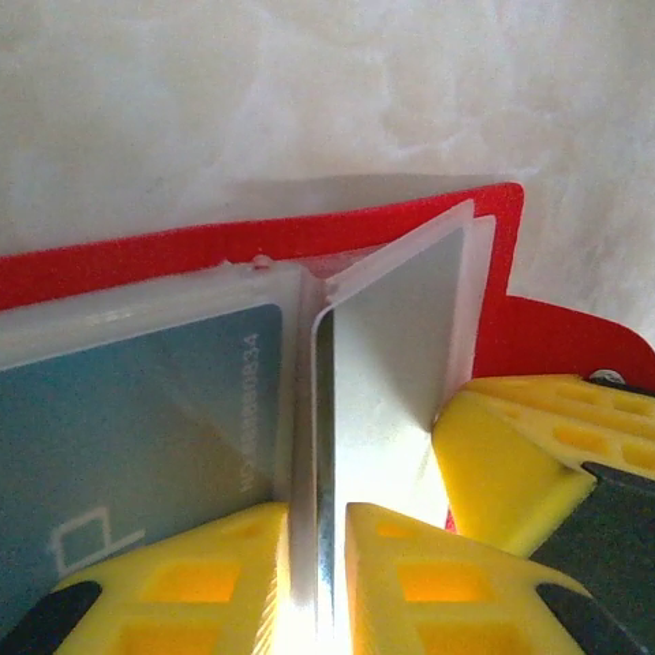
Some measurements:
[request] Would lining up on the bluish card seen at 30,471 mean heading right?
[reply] nope
